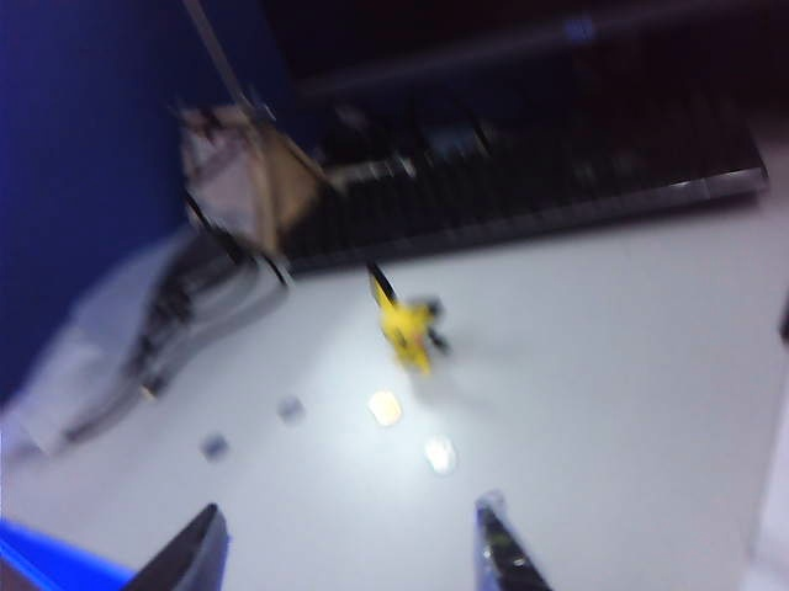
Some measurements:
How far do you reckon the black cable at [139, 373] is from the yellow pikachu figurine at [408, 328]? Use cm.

The direct distance between the black cable at [139, 373] and the yellow pikachu figurine at [408, 328] works out to 29.7 centimeters.

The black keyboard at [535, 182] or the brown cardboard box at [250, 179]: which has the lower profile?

The one that's less tall is the black keyboard.

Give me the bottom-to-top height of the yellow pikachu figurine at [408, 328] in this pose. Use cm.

As it sits, the yellow pikachu figurine at [408, 328] is 5.3 centimeters tall.

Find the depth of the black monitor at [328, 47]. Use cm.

The black monitor at [328, 47] lies at roughly 55.7 centimeters from the camera.

